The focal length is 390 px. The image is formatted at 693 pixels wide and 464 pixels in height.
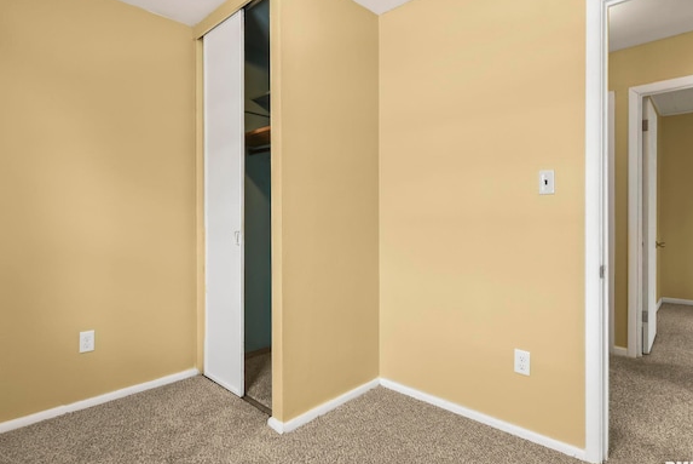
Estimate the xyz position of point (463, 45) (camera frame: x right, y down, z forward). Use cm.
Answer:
(64, -102, 213)

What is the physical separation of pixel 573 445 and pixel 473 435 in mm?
433

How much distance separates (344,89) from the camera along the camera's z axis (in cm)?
229

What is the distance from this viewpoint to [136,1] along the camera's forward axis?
2.29 meters

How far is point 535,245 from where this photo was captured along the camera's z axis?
1.94 m

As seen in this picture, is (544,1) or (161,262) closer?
(544,1)

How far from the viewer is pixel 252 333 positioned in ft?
10.3

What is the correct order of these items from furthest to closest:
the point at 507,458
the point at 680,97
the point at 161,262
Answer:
the point at 680,97 > the point at 161,262 > the point at 507,458

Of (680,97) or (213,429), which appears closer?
(213,429)

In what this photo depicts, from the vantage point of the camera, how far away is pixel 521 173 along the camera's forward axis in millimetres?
1964

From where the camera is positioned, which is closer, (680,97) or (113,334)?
(113,334)

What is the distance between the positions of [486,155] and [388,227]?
0.75m

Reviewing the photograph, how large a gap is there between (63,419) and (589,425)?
2.60 meters

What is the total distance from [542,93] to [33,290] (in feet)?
9.08

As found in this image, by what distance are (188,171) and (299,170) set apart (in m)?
1.02

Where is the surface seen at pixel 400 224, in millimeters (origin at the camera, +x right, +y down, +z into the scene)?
(338, -47, 2459)

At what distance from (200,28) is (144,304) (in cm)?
185

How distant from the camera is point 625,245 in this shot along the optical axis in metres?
3.17

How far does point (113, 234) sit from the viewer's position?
2306 mm

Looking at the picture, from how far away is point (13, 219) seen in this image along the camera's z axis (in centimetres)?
196

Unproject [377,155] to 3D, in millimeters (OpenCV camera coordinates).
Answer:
(202, -497, 2538)

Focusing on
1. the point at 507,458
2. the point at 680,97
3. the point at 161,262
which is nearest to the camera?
the point at 507,458

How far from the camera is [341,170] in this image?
7.53ft
